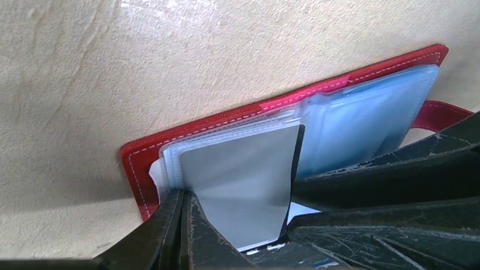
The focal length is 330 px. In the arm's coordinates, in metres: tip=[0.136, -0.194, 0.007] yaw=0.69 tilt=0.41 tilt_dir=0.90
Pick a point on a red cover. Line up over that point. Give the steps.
Red cover: at (439, 114)
Where the gripper would land: (178, 188)
Gap right in the picture ≈ 0.151 m
Gap up in the picture ≈ 0.009 m
Picture right, in the arm's axes = (cos(yaw), sin(yaw)) = (cos(0.69), sin(0.69)) = (0.771, 0.637)
Picture up, in the arm's axes = (-sin(yaw), cos(yaw)) = (-0.637, 0.771)
Move = gap right * picture right + gap up * picture up = 0.151 * (0.771, 0.637) + 0.009 * (-0.637, 0.771) = (0.111, 0.103) m
New position = tip + move = (0.136, -0.194) + (0.111, 0.103) = (0.247, -0.091) m
Distance to move = sqrt(0.111^2 + 0.103^2) = 0.151 m
Lined up already (within 0.02 m)? 0.151 >= 0.02, so no
